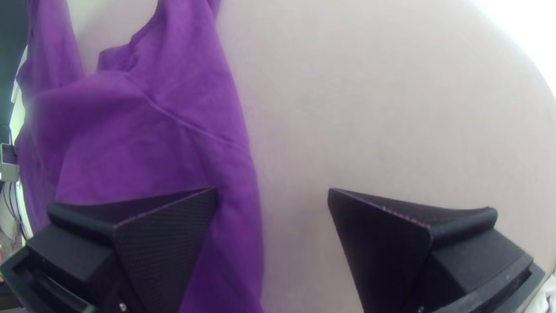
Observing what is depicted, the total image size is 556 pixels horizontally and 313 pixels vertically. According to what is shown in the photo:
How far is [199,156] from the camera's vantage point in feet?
0.387

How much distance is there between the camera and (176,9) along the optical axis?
121 millimetres

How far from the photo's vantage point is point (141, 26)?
0.524 feet

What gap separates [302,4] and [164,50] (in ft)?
0.336

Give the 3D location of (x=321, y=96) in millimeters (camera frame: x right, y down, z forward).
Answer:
(26, -35, 127)

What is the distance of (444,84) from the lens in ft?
0.369

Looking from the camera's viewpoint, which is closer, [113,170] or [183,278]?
[183,278]

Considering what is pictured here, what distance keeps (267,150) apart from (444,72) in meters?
0.132

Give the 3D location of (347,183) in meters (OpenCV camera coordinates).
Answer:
(0.039, 0.015, 0.122)

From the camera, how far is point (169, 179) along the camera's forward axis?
12.4cm

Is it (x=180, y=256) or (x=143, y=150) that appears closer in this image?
(x=180, y=256)

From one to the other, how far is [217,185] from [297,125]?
57mm

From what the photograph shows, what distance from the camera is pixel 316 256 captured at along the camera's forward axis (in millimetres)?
122

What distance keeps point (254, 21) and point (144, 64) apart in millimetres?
86

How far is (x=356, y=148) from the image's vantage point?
122 mm

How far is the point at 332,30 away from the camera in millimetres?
128

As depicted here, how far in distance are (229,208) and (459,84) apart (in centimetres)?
16.9

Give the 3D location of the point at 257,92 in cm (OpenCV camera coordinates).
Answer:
(-1.3, -4.0, 13.4)

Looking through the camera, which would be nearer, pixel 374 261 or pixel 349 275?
pixel 374 261

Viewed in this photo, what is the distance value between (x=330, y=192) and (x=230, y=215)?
0.053m

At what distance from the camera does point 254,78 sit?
135 mm
